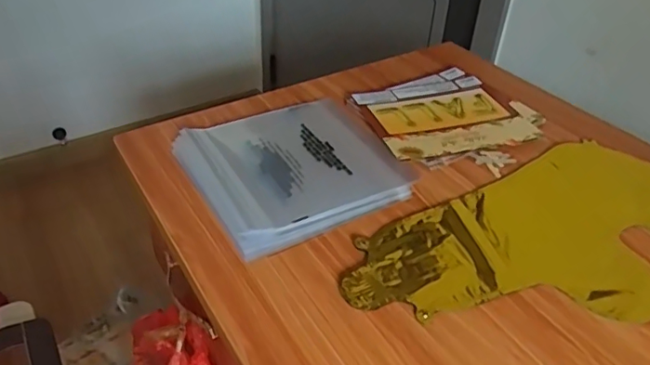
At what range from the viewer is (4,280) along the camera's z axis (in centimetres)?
176.8

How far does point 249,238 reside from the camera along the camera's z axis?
507mm

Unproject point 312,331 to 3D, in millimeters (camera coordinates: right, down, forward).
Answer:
(-10, 120, 440)

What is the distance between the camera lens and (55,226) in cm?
179.6

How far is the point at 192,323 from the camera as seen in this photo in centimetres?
57.8

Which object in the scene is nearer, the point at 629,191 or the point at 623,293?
the point at 623,293

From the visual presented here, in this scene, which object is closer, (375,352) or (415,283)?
(375,352)

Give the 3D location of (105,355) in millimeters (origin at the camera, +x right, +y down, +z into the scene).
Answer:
(-472, 371, 1144)

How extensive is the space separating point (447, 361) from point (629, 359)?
0.464 feet

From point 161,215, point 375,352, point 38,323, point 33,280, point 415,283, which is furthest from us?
point 33,280

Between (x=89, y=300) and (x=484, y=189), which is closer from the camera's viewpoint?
(x=484, y=189)

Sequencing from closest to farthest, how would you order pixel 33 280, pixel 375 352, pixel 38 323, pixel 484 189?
pixel 375 352, pixel 484 189, pixel 38 323, pixel 33 280

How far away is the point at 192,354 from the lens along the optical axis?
1.915 ft

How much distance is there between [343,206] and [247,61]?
153.4 cm

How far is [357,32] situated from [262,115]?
109.9 cm

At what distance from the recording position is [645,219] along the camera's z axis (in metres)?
0.563

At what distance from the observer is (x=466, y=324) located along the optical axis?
17.82 inches

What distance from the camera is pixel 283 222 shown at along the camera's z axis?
1.727 feet

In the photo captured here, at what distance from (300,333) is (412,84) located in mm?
432

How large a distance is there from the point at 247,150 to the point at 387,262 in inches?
8.62

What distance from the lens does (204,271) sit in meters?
0.491

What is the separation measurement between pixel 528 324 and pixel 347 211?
0.192m

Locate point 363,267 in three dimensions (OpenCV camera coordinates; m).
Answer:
(0.034, 0.077, 0.494)
